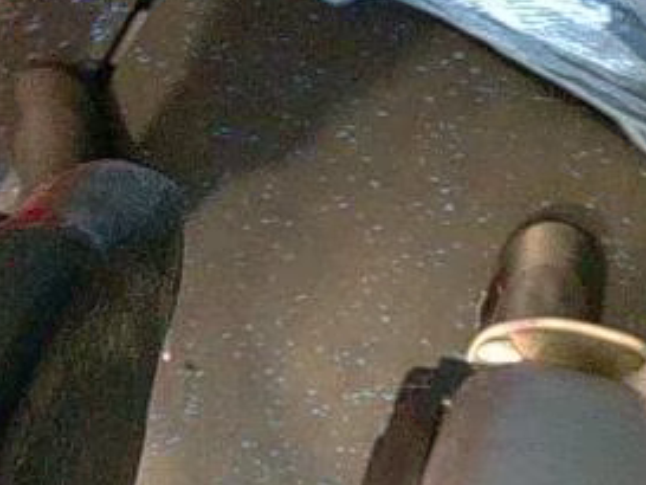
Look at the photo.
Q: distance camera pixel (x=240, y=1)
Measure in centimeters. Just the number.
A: 63
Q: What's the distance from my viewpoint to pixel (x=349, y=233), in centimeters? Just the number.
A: 63
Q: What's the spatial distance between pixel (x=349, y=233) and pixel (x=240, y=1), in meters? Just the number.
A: 0.17
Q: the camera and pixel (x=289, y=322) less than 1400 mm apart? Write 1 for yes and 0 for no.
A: 1
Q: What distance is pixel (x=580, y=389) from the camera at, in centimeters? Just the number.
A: 23
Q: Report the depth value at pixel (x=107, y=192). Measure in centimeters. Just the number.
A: 9
